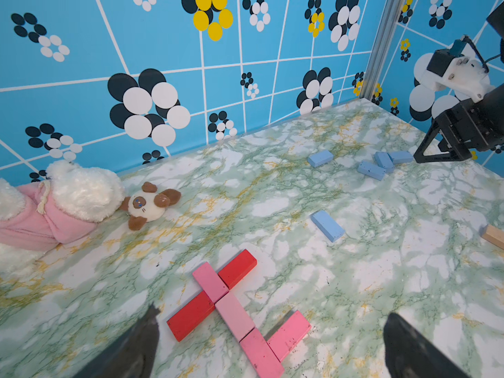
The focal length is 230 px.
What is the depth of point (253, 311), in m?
0.35
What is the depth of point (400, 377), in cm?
8.4
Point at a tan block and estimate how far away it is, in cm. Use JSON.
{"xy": [493, 235], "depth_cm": 44.2}
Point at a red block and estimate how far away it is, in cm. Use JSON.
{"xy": [243, 263], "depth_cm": 38.8}
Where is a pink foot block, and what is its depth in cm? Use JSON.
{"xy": [206, 277], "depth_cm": 37.0}
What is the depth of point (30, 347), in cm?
31.0
